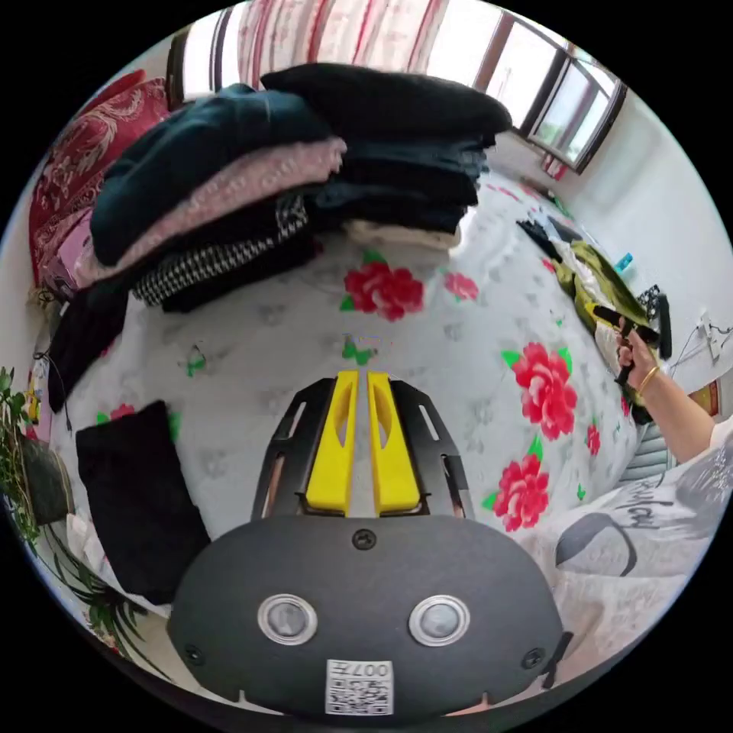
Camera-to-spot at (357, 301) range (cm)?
41.9

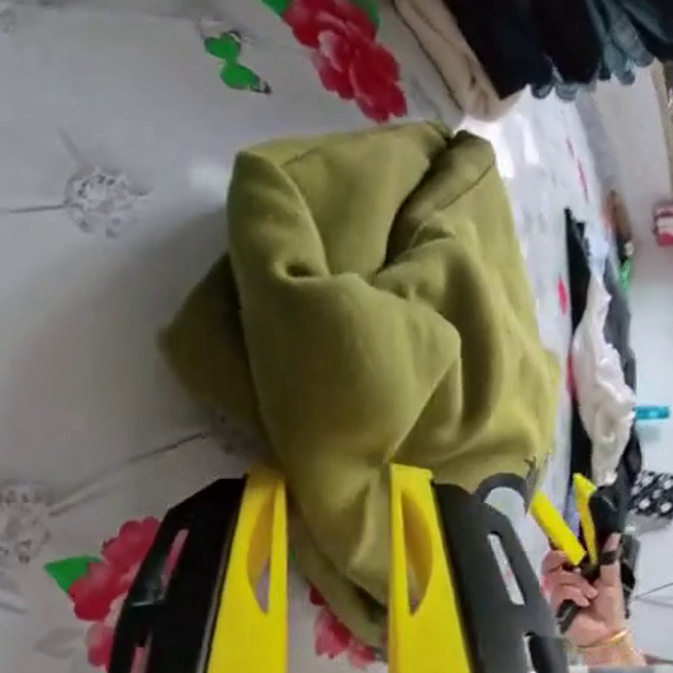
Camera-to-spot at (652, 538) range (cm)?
172.8

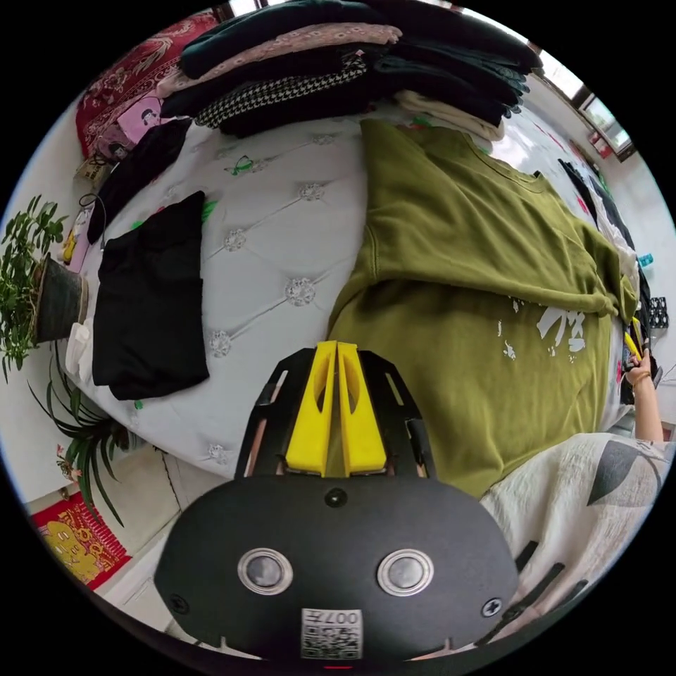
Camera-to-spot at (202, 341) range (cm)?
25.4

